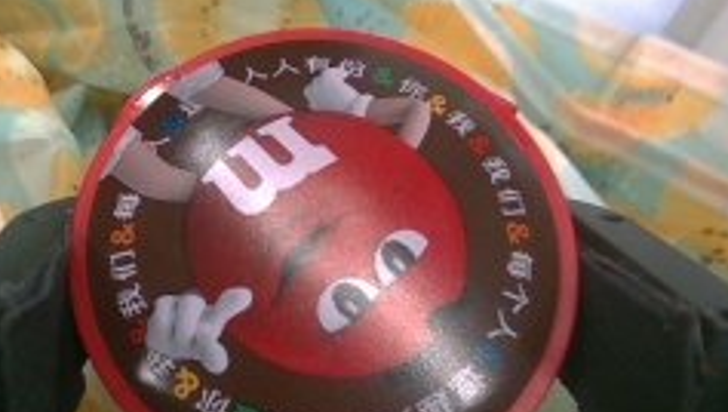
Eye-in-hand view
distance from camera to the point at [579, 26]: 19 cm
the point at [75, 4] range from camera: 17 cm
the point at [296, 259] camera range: 8 cm
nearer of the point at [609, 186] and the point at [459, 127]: The point at [459, 127]
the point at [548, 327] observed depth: 8 cm
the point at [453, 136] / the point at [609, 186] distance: 9 cm
